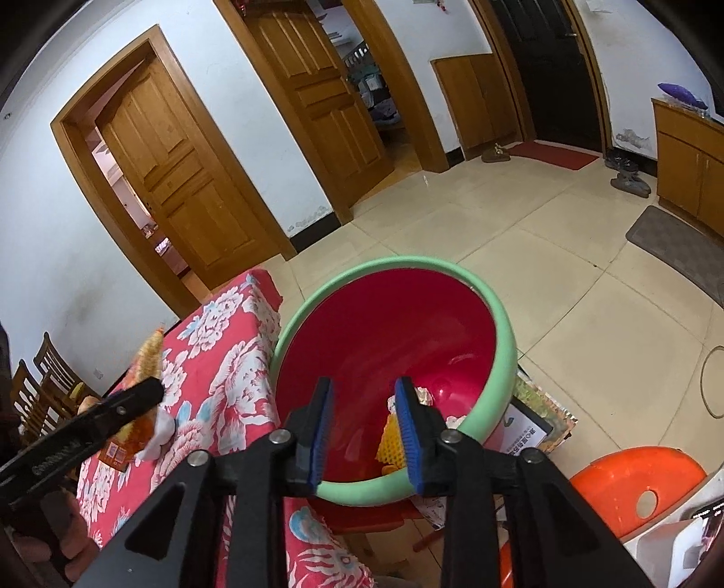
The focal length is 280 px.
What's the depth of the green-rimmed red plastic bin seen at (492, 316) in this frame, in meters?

0.198 m

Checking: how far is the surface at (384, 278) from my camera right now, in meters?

0.315 m

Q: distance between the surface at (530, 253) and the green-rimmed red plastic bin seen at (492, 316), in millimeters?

982 mm

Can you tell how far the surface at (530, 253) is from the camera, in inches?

37.6 in

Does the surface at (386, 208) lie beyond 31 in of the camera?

yes

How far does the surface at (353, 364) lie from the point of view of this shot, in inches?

14.8 in

